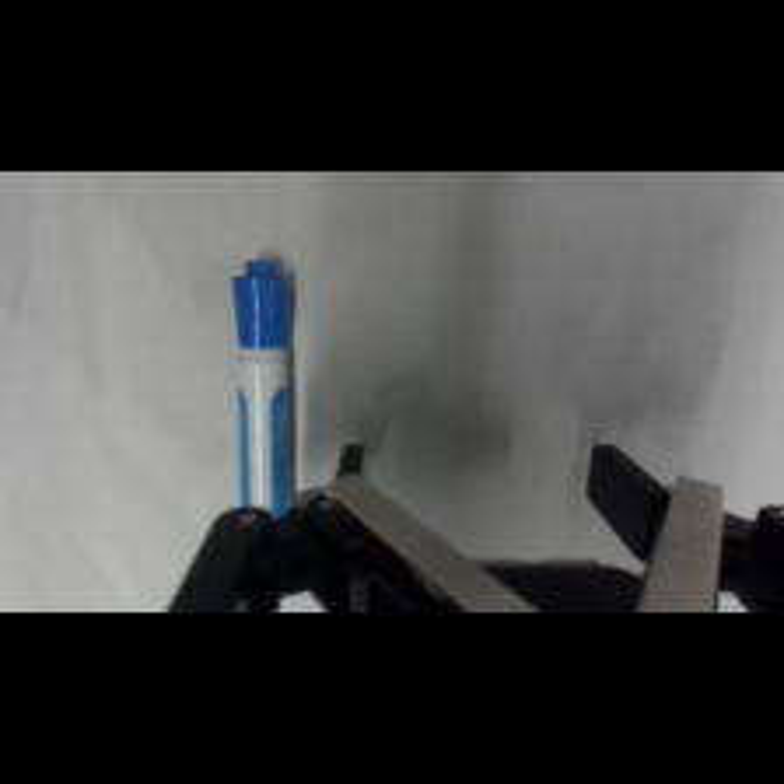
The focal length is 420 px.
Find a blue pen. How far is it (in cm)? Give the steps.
Position in the image: (264, 299)
Edges: (239, 390), (288, 390)
Apparent span = 288 - 239 = 49 px
True span ≈ 1.6 cm
Distance = focal length × true span / apparent span = 420 × 1.6 / 49 = 13.7 cm
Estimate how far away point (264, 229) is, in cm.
15.1
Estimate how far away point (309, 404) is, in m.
0.17
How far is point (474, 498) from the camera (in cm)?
17.9
